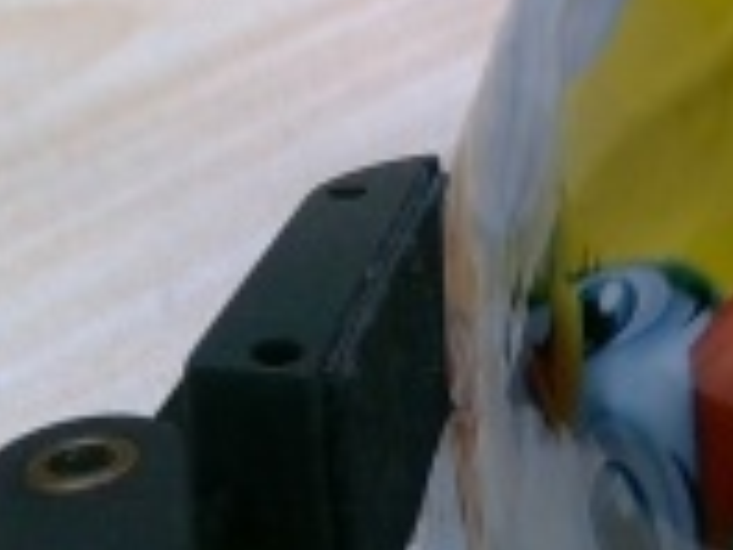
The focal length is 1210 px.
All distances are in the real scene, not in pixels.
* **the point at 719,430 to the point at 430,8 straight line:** 0.169m
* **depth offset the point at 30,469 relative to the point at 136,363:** -0.087m
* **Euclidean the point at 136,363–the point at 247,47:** 0.062m
